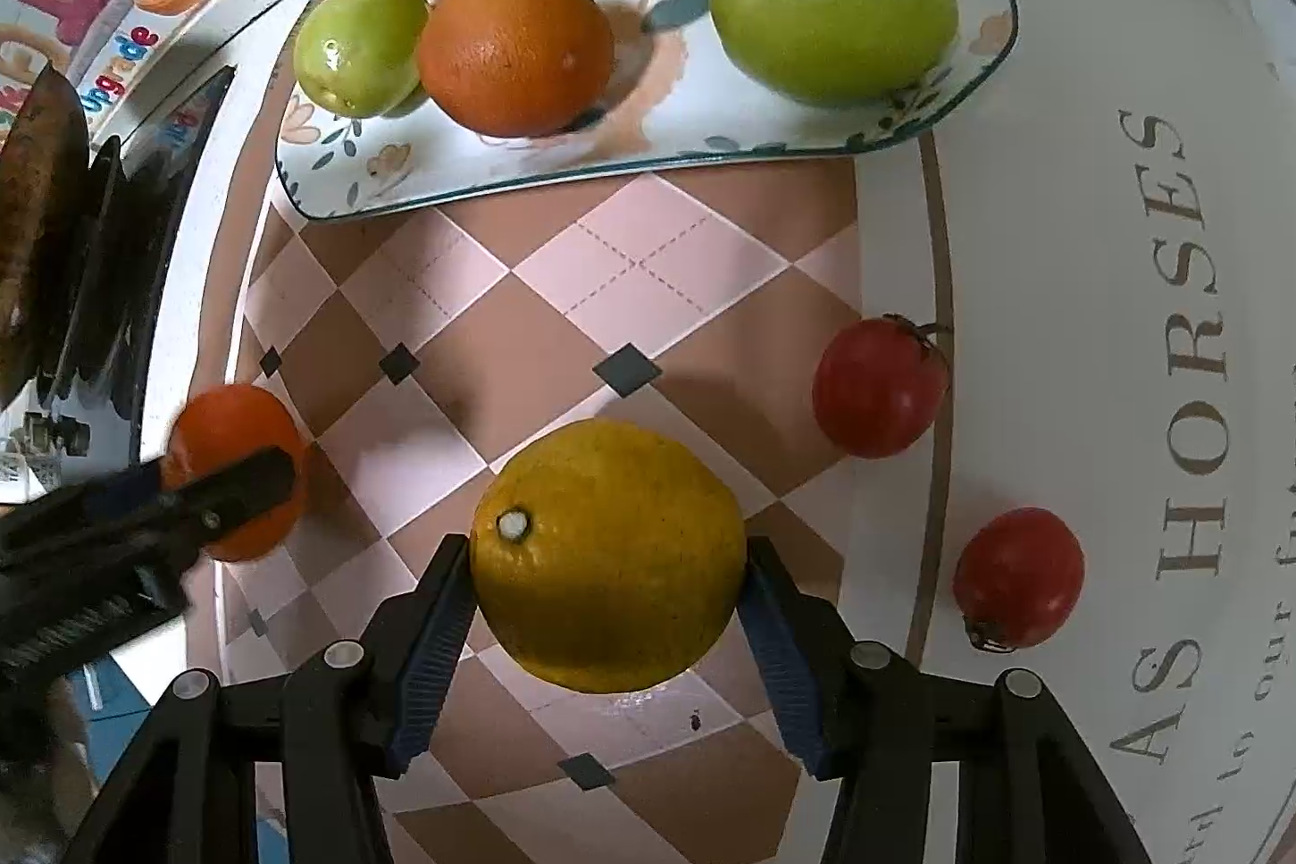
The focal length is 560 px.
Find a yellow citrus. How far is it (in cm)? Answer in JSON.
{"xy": [606, 541], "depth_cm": 8.7}
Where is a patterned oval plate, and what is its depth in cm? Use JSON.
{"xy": [675, 102], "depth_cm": 14.0}
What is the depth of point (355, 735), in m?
0.058
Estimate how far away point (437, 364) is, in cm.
17.1
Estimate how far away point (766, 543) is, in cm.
10.5
